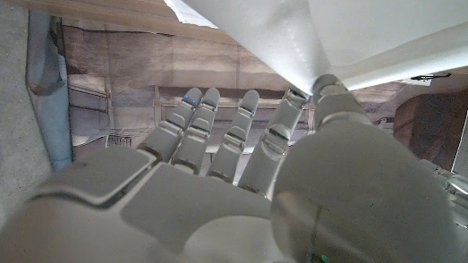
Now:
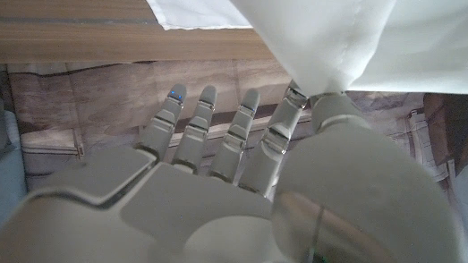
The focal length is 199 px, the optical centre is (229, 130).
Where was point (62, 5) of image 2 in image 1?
[120, 3]
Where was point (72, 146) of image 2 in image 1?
[102, 90]
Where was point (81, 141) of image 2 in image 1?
[110, 88]
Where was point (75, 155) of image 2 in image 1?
[104, 97]
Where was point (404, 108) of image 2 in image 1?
[376, 115]
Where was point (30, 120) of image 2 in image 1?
[76, 65]
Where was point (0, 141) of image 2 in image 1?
[54, 77]
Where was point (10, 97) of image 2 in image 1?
[62, 44]
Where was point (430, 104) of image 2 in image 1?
[402, 116]
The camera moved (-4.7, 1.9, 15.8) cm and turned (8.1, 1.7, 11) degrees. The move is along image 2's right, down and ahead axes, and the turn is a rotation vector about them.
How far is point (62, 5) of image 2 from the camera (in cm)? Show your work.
Match in image 1: (120, 3)
Lens distortion: small, but non-square pixels can throw off triangulation
Estimated depth ~ 26.2 cm
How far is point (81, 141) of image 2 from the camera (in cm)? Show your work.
Match in image 1: (110, 88)
Lens distortion: small
Without the rotation = (110, 88) rotated by (-8.1, -1.7, -11) degrees = (100, 140)
Disparity in x = 100 - 81 = 19 px
Pixels from centre = 100 - 229 = -129 px
Depth = (focal length * move right - pixels from centre * move ahead) / disparity = (199 * (-4.7) - (-129) * 15.8) / 19 = (-935.3 - (-2038.2)) / 19 = 1102.9 / 19 = 58.0 cm
